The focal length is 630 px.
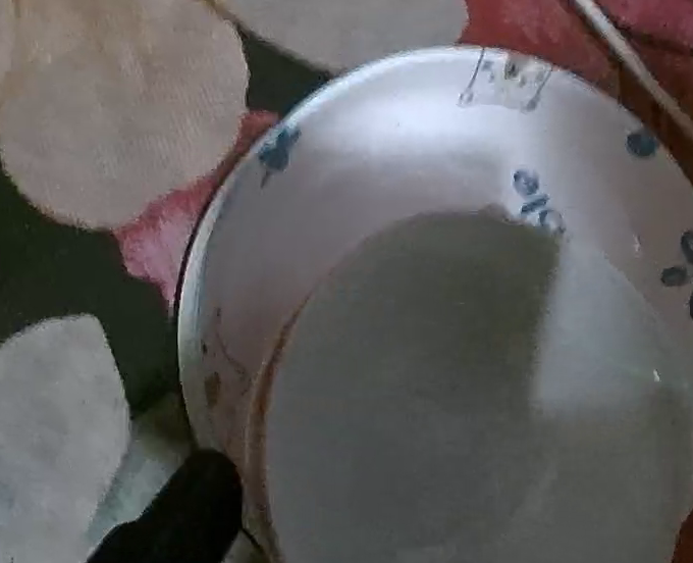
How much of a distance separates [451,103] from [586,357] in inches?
4.45

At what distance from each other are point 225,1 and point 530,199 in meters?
0.154

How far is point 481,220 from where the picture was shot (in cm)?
13.2

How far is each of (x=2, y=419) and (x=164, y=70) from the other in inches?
5.64

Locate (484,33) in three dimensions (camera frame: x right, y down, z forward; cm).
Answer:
(6.1, -11.9, 27.8)

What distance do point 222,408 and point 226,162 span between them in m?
0.104

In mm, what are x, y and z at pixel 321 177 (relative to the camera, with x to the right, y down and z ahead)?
(-8, -32, 197)

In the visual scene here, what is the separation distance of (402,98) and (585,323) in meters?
0.104

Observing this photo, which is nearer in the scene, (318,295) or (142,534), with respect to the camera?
(142,534)

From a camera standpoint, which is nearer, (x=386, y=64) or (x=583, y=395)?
(x=583, y=395)

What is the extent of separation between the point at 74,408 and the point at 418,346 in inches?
5.51

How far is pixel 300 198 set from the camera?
193 millimetres

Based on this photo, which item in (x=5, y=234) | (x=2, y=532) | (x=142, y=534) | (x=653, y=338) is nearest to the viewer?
(x=142, y=534)

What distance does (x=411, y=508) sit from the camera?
0.368ft

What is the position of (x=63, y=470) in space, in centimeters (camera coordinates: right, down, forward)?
(-10.1, 6.3, 19.6)

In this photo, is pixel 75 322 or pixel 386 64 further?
pixel 75 322

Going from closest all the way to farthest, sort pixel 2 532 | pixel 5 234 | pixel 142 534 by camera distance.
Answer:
pixel 142 534, pixel 2 532, pixel 5 234

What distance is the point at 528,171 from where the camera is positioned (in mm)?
223

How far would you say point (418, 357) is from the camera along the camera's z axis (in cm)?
12.1

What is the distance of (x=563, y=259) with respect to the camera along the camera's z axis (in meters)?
0.135

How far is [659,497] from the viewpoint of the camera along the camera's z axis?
12.9 centimetres

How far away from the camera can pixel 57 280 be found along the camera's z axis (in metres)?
0.209

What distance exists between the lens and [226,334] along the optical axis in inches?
6.79
